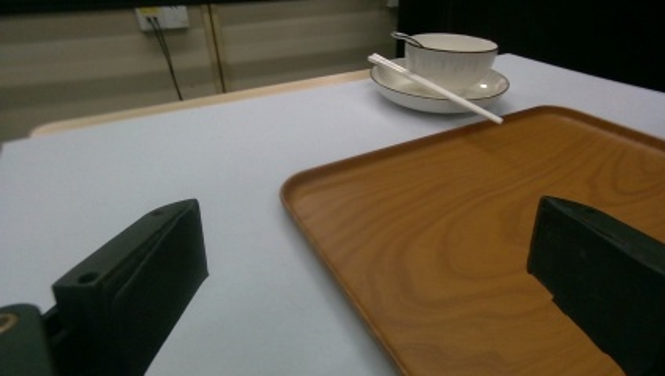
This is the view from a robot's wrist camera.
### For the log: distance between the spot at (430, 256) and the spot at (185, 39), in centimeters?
146.6 centimeters

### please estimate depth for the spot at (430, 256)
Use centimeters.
22.7 centimeters

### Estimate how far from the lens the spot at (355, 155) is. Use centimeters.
34.3 centimeters

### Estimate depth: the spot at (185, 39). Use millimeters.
1367 millimeters

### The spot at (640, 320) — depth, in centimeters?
6.0 centimeters

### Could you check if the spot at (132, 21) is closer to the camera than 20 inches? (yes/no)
no

